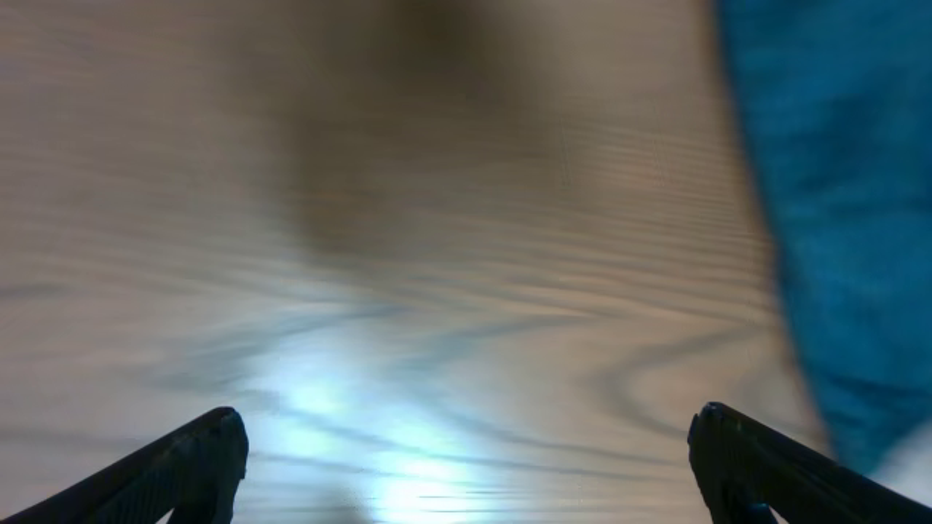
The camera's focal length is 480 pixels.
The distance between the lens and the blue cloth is 11 inches.
